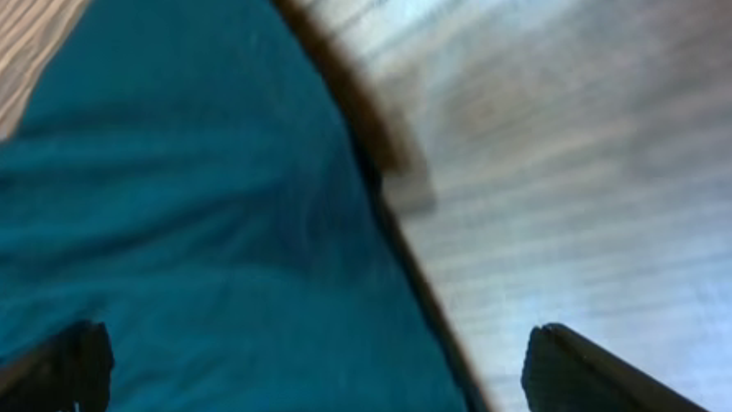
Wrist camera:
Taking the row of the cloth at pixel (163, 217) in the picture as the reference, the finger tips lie below it.
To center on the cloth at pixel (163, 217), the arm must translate left.
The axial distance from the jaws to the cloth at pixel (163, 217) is 109 millimetres.
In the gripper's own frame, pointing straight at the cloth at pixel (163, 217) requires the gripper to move down.
